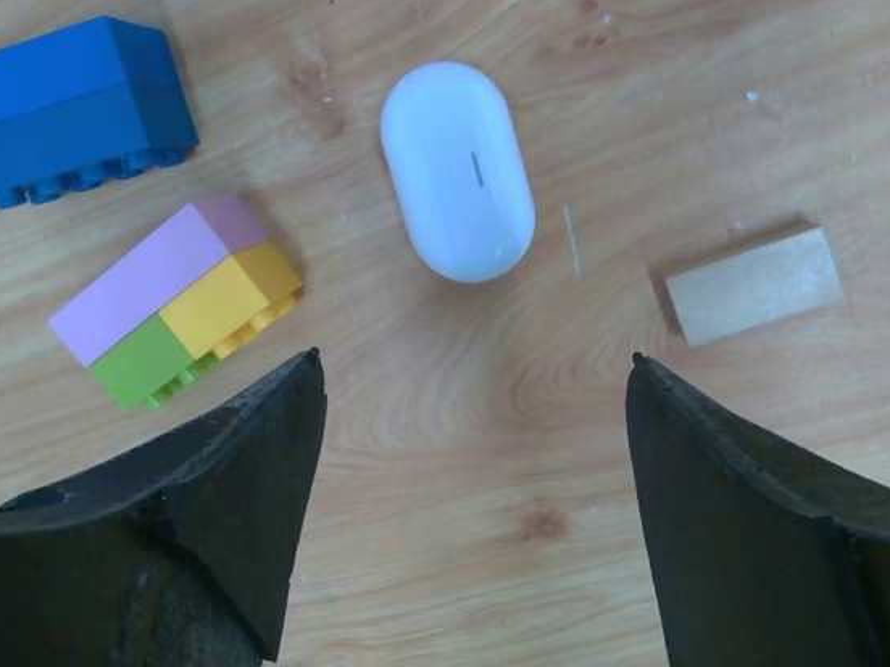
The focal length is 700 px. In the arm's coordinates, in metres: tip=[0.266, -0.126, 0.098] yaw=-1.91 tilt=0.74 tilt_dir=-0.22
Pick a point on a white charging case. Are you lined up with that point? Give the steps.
White charging case: at (461, 187)
Where the gripper would land if lowered straight down: (503, 299)
Offset right in the picture ≈ -0.011 m
Offset up in the picture ≈ 0.037 m
Picture right, in the arm's axes = (cos(yaw), sin(yaw)) = (cos(-1.91), sin(-1.91)) = (-0.333, -0.943)
Picture up, in the arm's axes = (-sin(yaw), cos(yaw)) = (0.943, -0.333)
Move = offset right × picture right + offset up × picture up = -0.011 × (-0.333, -0.943) + 0.037 × (0.943, -0.333) = (0.039, -0.002) m
Goal = tip + move = (0.266, -0.126) + (0.039, -0.002) = (0.305, -0.128) m
Distance to move = √(0.039² + (-0.002)²) = 0.039 m
Lined up (within 0.02 m)? 0.039 ≥ 0.02, so no
